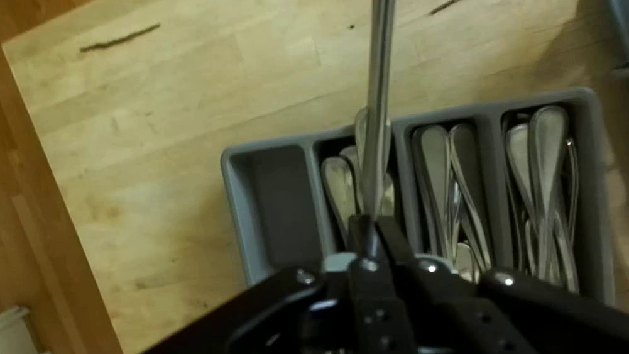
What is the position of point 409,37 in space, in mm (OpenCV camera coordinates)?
(70, -103, 352)

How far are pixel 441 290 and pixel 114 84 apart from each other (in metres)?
0.37

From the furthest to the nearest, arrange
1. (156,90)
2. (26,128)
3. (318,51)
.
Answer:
1. (26,128)
2. (156,90)
3. (318,51)

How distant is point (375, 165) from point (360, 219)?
0.065 ft

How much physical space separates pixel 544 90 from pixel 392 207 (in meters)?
0.14

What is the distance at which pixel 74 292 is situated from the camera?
5.161 feet

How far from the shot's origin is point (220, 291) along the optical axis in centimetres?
41.8

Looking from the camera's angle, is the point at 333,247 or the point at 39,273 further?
the point at 39,273

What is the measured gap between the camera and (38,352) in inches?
64.88

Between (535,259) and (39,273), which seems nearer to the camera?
(535,259)

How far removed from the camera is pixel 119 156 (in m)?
0.41

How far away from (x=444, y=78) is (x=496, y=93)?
3.8cm

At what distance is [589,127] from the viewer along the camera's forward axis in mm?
306

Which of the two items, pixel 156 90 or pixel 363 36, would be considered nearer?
pixel 363 36

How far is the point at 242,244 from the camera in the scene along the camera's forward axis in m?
0.36

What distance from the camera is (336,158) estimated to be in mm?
340

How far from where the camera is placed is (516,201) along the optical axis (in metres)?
0.33

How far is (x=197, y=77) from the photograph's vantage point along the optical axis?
38.9cm

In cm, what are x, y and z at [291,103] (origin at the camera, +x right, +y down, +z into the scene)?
(-1.9, -6.0, 37.7)

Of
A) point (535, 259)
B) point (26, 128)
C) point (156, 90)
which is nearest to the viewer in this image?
point (535, 259)

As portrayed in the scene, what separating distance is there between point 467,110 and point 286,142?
0.12m

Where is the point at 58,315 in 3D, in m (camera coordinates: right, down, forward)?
(-0.932, 0.503, 1.605)

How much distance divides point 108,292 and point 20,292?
150.4 cm
